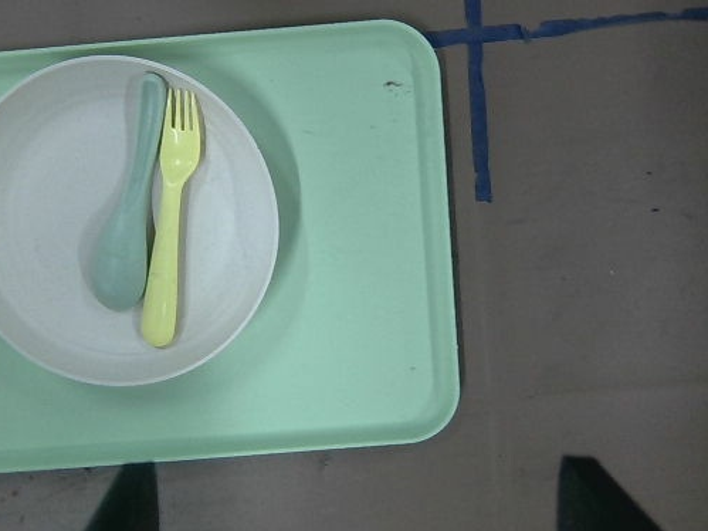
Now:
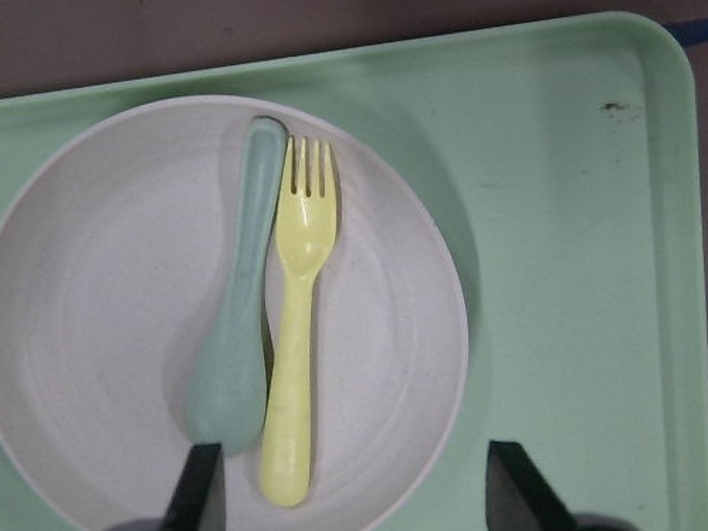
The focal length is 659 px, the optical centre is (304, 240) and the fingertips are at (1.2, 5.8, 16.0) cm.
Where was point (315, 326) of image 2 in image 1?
[184, 219]
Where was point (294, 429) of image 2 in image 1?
[165, 290]
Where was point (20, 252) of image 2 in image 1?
out of view
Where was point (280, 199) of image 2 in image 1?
[163, 130]
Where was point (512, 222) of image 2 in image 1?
[323, 158]
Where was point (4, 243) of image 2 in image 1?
out of view
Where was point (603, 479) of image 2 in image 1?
[385, 345]
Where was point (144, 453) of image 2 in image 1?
[63, 304]
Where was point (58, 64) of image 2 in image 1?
[20, 32]
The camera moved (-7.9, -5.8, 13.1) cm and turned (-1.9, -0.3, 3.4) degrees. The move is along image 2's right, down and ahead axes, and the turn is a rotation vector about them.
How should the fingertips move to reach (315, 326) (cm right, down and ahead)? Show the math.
Match in image 1: (184, 219)
Lens distortion: small
Without the rotation = (184, 219) rotated by (1.9, 0.3, -3.4) degrees = (186, 204)
Shift in x = 186 - 315 = -129 px
Pixels from centre = 186 - 304 = -118 px
Depth = (focal length * move right - pixels from centre * move ahead) / shift = (659 * (-7.9) - (-118) * 13.1) / (-129) = (-5206.1 - (-1545.8)) / (-129) = -3660.3 / (-129) = 28.4 cm
Right of the camera = (x - centre x) * depth / focal length = (315 - 304) * 28.4 / 659 = 0.5 cm
Down from the camera = (y - centre y) * depth / focal length = (326 - 240) * 28.4 / 659 = 3.7 cm
Offset = (right, down, depth) - fingertips = (0.5, 3.7, 28.4) - (1.2, 5.8, 16.0) = (-0.7, -2.1, 12.4) cm
Between the fingers? no
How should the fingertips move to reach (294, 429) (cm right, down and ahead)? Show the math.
Match in image 1: (165, 290)
Lens distortion: small
Without the rotation = (165, 290) rotated by (1.9, 0.3, -3.4) degrees = (171, 276)
Shift in y = 276 - 429 = -153 px
Pixels from centre = 276 - 240 = 36 px
Depth = (focal length * move down - pixels from centre * move ahead) / shift = (659 * (-5.8) - 36 * 13.1) / (-153) = (-3822.2 - 471.6) / (-153) = -4293.8 / (-153) = 28.1 cm
Right of the camera = (x - centre x) * depth / focal length = (294 - 304) * 28.1 / 659 = -0.4 cm
Down from the camera = (y - centre y) * depth / focal length = (429 - 240) * 28.1 / 659 = 8.1 cm
Offset = (right, down, depth) - fingertips = (-0.4, 8.1, 28.1) - (1.2, 5.8, 16.0) = (-1.6, 2.3, 12.1) cm
Between the fingers? no
